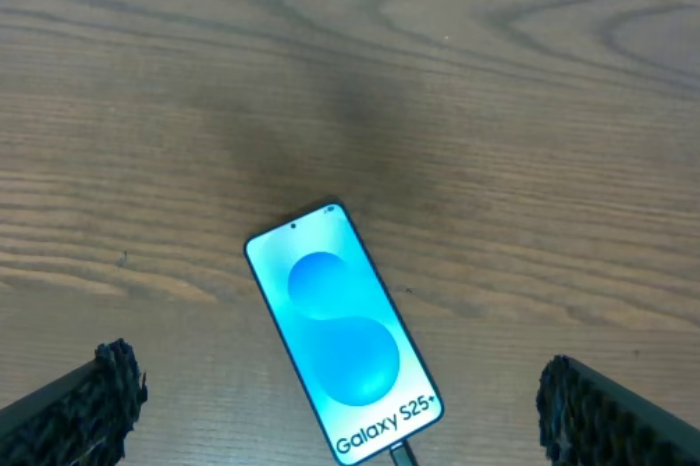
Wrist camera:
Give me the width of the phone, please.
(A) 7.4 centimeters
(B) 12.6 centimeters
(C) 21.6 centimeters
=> A
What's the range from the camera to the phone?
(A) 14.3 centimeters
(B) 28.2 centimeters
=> B
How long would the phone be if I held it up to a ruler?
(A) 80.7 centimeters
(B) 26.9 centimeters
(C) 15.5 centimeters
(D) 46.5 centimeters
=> C
